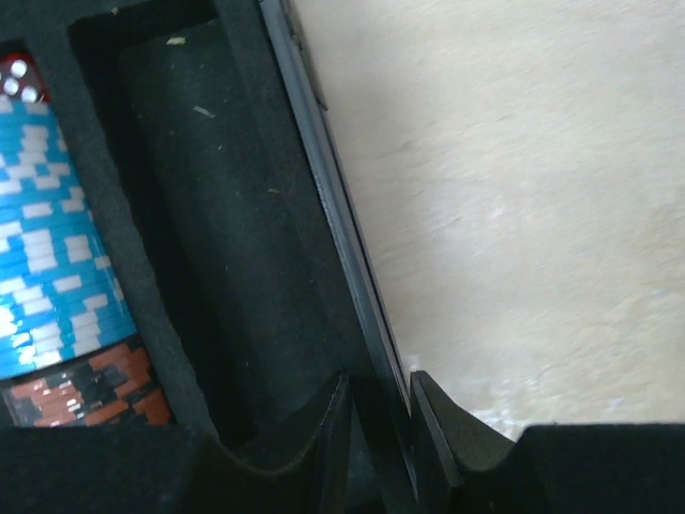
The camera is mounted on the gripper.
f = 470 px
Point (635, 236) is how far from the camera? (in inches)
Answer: About 6.8 in.
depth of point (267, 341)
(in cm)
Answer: Maybe 17.6 cm.
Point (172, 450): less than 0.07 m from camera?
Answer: yes
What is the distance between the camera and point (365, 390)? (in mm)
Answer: Looks like 137 mm.
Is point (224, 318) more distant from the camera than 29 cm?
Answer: no
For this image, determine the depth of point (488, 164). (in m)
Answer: About 0.176 m.
